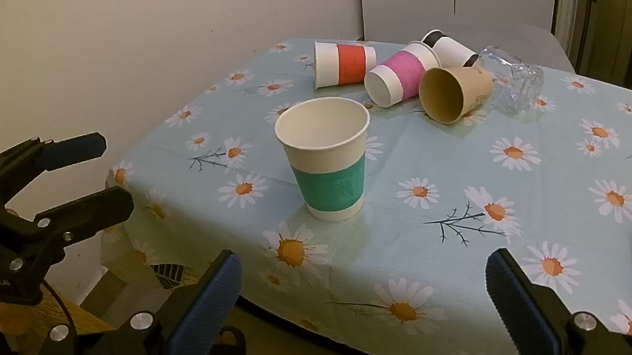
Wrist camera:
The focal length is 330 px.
I'd like the real length of the teal-banded cup located at (322, 133), please. Report lengths in centimeters. Tell me briefly. -> close to 10.4 cm
